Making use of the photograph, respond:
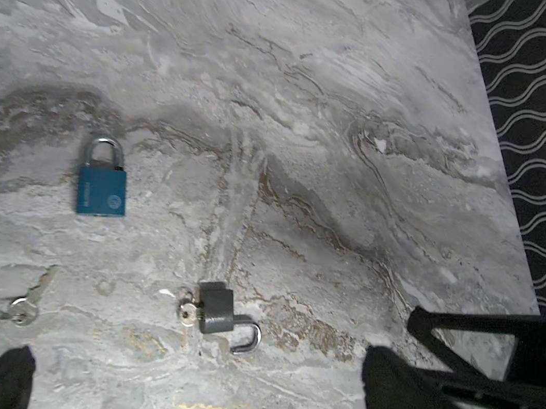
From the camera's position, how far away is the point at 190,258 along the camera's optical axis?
0.298 m

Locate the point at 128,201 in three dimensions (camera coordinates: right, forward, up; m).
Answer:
(-0.121, 0.272, 0.003)

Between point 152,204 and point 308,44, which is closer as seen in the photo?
point 152,204

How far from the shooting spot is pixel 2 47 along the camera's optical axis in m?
0.226

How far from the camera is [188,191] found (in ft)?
1.004

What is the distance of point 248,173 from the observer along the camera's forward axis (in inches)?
13.74

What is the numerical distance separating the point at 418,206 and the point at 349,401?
0.243m

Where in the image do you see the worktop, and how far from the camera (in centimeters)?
[302,98], 41.3 centimeters

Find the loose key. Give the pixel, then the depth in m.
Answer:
(29,304), 0.218 m

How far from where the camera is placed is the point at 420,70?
0.570 metres

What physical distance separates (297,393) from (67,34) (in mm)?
363

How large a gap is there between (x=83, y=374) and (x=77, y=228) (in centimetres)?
9.8

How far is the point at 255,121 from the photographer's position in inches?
14.38

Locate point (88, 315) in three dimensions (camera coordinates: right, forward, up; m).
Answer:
(-0.137, 0.242, -0.077)

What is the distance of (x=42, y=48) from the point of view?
0.244 meters

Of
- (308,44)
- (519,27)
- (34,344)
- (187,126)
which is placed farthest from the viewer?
(519,27)

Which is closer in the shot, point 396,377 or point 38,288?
point 396,377

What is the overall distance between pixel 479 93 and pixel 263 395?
594 mm

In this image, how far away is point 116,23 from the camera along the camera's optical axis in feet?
0.940

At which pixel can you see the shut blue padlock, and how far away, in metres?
(102, 192), 0.246 metres
